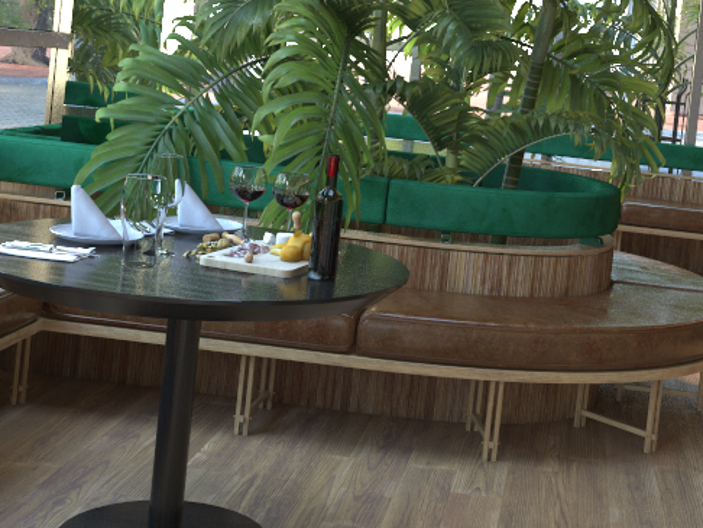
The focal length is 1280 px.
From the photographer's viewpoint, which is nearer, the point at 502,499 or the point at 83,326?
the point at 502,499

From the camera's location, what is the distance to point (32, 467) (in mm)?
3934

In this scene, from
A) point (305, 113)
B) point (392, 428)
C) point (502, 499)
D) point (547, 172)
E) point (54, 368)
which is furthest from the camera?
point (547, 172)

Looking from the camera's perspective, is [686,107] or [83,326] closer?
[83,326]

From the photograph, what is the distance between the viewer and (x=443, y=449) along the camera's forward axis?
172 inches

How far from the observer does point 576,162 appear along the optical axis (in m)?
8.74

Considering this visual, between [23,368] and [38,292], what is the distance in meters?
1.72

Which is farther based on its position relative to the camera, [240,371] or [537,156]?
[537,156]

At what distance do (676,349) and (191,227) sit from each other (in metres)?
1.75

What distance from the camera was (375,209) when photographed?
459 cm

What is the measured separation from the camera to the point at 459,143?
5.09 meters

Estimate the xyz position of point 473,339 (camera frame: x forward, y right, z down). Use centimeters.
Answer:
(414, 39, 24)

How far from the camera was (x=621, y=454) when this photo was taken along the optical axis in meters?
4.46

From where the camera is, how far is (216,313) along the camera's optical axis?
281 centimetres

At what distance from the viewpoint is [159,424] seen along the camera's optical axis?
3.35m

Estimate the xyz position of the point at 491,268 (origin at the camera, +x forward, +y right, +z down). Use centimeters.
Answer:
(461, 50, 2)

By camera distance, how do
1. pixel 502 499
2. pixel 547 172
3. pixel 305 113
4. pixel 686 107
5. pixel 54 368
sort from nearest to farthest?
pixel 502 499
pixel 305 113
pixel 54 368
pixel 547 172
pixel 686 107

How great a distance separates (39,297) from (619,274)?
298 cm

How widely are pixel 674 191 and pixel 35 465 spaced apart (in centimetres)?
557

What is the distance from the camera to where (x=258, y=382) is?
15.7ft

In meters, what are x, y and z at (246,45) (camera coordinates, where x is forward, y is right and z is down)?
(5.01, -0.41, -0.85)

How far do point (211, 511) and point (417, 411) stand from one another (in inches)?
48.5

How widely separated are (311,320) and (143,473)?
0.68 m
